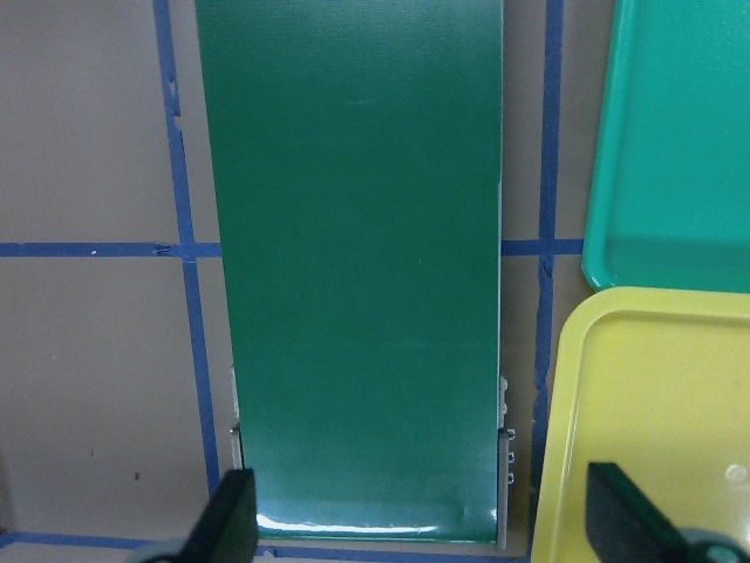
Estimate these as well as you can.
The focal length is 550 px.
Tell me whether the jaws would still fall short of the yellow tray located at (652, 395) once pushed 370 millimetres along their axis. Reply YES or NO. NO
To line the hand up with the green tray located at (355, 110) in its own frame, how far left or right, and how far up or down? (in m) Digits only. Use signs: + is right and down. (-0.023, -0.130)
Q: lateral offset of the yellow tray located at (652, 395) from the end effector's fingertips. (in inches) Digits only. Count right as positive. 6.7
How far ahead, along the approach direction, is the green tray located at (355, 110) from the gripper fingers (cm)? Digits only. 12.7
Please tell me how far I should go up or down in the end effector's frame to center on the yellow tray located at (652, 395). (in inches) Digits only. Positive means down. 1.6
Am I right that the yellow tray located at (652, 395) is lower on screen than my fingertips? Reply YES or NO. NO
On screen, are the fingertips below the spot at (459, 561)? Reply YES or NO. NO
